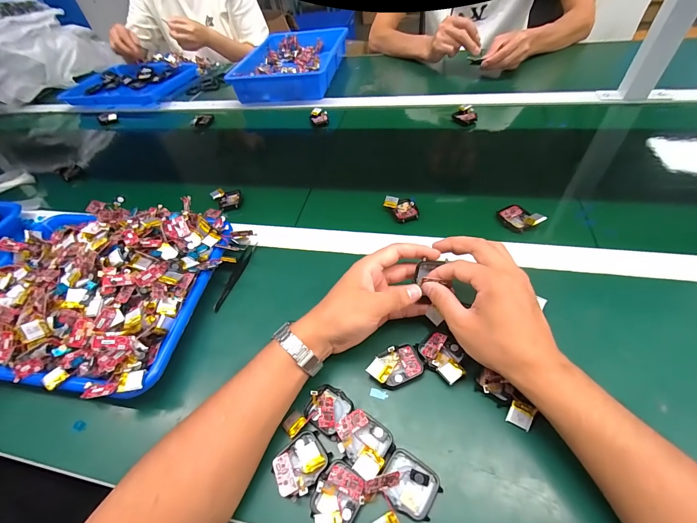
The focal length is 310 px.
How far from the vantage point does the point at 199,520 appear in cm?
22.7

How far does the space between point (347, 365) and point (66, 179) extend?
27.34 inches

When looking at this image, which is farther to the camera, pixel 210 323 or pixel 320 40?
pixel 320 40

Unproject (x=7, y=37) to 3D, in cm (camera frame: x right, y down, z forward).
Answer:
(-86.7, -57.0, 79.3)

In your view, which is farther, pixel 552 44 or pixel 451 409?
pixel 552 44

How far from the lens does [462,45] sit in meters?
0.697

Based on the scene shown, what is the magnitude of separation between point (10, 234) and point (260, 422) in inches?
22.48

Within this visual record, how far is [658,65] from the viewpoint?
0.538m

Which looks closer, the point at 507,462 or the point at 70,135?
the point at 507,462

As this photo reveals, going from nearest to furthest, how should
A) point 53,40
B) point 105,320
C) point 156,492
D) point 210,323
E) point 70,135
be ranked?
point 156,492
point 105,320
point 210,323
point 53,40
point 70,135

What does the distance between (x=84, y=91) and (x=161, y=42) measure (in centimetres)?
34.4

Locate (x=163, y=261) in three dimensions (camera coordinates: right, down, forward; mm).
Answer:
(-221, 0, 373)

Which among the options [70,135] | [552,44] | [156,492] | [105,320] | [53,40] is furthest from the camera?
[70,135]

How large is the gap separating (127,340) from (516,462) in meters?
0.381

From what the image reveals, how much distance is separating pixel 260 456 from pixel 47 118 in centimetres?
119.2

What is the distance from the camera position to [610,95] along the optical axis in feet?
1.963

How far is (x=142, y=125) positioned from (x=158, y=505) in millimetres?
873

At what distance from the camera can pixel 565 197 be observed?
0.768m

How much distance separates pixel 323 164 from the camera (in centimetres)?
103.9

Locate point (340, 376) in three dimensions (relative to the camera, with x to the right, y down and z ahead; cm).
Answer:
(-0.9, 11.8, 32.2)

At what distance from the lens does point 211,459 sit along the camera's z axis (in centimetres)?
24.0

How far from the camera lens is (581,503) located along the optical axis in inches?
9.50

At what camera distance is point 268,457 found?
0.914 ft
